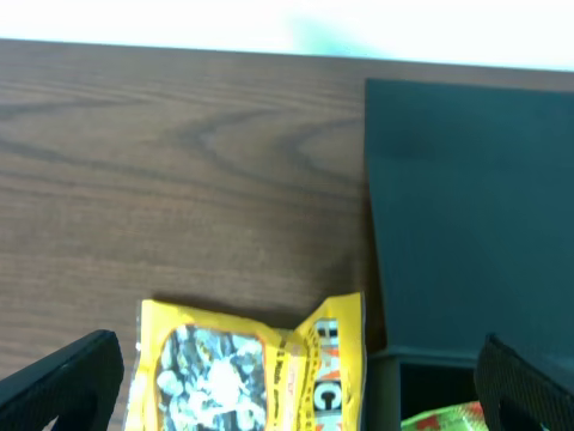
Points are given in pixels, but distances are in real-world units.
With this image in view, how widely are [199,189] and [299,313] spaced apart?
0.128 m

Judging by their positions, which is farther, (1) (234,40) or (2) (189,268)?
(1) (234,40)

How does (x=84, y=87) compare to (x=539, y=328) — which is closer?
(x=539, y=328)

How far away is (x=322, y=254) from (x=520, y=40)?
0.864 ft

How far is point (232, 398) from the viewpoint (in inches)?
9.28

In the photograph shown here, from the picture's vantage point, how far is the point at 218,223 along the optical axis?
310 mm

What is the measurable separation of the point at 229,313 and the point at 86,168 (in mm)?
174

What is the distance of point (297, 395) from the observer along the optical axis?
228 millimetres

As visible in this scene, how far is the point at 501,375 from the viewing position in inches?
3.25

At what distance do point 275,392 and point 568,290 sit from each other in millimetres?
184

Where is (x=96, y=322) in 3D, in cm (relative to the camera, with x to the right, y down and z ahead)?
(-13.8, 7.8, 28.4)

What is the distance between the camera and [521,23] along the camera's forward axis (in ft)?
1.059

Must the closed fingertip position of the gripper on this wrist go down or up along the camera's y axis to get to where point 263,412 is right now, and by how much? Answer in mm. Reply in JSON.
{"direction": "down", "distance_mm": 83}

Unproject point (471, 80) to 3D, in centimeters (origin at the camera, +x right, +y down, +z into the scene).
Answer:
(17.3, -12.6, 35.8)

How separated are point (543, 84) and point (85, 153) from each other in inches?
16.51

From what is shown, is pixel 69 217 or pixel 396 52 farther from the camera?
pixel 396 52

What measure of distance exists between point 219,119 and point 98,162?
10.8 cm

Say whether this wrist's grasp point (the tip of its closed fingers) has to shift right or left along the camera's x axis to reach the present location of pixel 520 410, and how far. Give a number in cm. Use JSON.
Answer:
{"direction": "right", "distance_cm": 4.7}

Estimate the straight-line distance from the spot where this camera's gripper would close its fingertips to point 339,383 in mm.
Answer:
157

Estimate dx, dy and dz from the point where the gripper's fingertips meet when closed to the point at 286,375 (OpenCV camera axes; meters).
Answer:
(-0.002, 0.061, 0.136)

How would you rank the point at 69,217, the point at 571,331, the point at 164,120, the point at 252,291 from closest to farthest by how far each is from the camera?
the point at 571,331
the point at 252,291
the point at 69,217
the point at 164,120

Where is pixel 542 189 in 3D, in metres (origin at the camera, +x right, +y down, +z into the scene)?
(0.199, -0.020, 0.295)

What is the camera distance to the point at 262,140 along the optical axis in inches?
13.26

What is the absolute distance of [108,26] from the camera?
367mm

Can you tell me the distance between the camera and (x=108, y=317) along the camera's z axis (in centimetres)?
28.5

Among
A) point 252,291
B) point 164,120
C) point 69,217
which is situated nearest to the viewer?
point 252,291

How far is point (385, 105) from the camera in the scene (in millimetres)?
346
